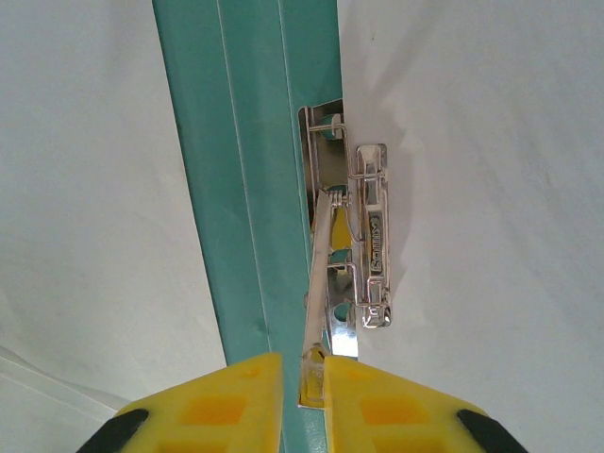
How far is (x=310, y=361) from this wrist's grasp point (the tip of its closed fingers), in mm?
3

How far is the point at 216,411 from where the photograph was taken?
2.78 inches

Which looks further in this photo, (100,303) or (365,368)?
(100,303)

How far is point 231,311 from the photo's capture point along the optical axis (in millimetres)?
150

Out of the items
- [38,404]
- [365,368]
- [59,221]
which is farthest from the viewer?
[38,404]

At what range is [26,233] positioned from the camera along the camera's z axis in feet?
0.478

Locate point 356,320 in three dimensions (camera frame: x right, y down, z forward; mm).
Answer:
(21, 36, 146)

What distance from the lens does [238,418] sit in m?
0.065

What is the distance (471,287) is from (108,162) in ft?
0.471

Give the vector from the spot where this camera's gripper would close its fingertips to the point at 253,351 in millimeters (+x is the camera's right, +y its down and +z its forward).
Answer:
(-21, 15, 61)

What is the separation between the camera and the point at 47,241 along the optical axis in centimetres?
14.6

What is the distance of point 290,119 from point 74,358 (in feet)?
0.454

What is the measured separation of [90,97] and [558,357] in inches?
7.98

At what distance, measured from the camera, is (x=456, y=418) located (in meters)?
0.061

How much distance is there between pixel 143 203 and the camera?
0.139 metres

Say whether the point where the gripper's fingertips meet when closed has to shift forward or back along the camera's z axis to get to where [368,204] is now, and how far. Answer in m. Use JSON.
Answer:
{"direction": "forward", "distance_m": 0.036}

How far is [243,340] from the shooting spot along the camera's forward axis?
15.3 centimetres

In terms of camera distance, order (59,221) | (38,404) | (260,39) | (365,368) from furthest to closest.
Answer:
(38,404) > (59,221) > (260,39) > (365,368)

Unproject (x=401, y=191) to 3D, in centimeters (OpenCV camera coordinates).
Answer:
(3.5, -1.4, 13.2)

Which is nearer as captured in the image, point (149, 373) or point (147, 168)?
point (147, 168)

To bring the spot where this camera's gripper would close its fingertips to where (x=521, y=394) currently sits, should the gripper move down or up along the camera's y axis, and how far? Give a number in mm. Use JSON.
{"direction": "down", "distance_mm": 32}

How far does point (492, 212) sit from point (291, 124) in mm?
78

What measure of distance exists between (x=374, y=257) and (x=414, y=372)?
56mm

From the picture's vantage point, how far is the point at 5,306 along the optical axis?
156 mm

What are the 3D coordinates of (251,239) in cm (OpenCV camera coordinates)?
(-1.9, 0.4, 14.1)

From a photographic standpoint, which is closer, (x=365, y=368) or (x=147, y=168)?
(x=365, y=368)

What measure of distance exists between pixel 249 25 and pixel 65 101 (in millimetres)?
71
